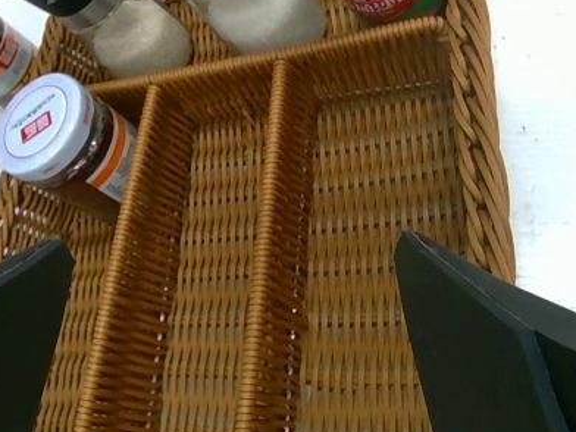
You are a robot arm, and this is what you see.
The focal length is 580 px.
How far is point (425, 366) from where the picture was taken?

approximately 5.1 in

How far is point (495, 416) from where the picture was taken?

approximately 3.7 in

How far is point (219, 165) from where the picture was taken?

approximately 14.2 in

How far is point (110, 138) from where the picture was taken?

approximately 12.2 in

How far is point (174, 81) from where the picture was taken?

approximately 13.1 in

How far is point (447, 181) from where the picture was taken?

approximately 11.8 in

the depth at point (347, 146)?

approximately 13.0 in

What is the Euclidean distance between point (425, 366) and point (110, 138)?

approximately 9.2 in

